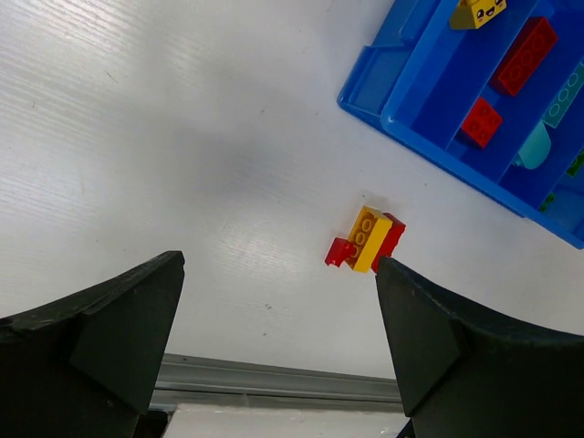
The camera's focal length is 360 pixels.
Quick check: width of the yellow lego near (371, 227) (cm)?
The yellow lego near (371, 227): about 3.6 cm.
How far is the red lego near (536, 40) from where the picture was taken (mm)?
Estimated at 334 mm.
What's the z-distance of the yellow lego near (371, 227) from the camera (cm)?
Roughly 36.7 cm from the viewpoint.
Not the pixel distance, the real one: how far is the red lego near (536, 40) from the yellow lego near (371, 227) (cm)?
They're about 23.3 cm apart.
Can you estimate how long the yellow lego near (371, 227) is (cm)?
Approximately 6.5 cm.
